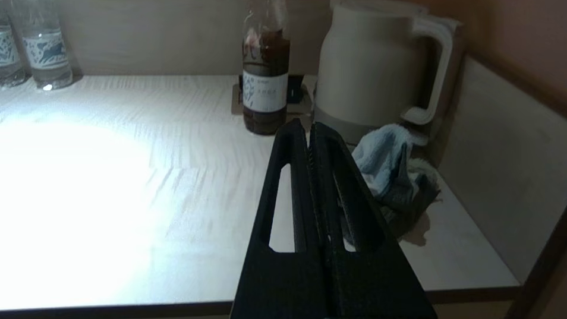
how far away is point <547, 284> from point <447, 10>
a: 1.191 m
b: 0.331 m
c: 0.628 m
b
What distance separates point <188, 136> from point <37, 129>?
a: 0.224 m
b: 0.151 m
a
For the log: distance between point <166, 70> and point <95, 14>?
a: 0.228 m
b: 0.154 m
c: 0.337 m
b
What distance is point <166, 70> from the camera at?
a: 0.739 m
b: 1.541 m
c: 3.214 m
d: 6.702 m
a
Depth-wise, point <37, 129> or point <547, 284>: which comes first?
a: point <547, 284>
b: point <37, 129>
a
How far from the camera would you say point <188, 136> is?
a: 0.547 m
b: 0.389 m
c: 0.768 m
a
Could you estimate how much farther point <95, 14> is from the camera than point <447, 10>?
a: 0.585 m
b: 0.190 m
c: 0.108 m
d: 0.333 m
b
